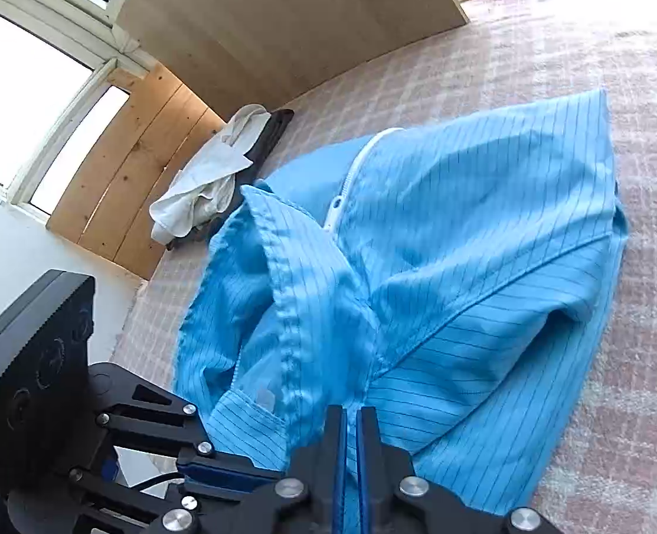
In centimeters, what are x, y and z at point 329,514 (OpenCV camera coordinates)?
(0.0, 5.2, 6.4)

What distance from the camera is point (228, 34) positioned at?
0.526m

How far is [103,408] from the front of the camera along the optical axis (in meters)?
0.158

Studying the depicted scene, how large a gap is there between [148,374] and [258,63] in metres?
0.546

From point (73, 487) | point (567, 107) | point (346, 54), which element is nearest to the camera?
point (73, 487)

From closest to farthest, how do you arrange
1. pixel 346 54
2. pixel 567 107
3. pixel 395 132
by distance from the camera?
pixel 567 107, pixel 395 132, pixel 346 54

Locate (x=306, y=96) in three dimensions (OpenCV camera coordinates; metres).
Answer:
(-0.041, -0.296, 0.578)

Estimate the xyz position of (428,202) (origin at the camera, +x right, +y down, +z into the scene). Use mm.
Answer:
(51, -34, 180)

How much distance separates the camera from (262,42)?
20.59 inches

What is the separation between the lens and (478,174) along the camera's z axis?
0.166 metres

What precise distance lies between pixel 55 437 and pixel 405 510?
0.166 metres

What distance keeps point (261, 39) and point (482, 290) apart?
57.9 centimetres

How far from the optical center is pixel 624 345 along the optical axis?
115mm

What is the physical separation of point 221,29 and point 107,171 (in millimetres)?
371

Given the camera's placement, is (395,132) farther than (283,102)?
No

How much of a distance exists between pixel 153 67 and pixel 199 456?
0.867 metres

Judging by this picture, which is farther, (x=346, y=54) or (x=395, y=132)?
(x=346, y=54)

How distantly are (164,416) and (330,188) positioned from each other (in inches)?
7.08

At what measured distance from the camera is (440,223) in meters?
0.174

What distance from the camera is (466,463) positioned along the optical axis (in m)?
0.121

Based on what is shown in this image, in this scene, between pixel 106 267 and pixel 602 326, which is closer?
pixel 602 326

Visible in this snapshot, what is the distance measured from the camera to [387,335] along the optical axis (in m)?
0.156

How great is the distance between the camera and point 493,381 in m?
0.130
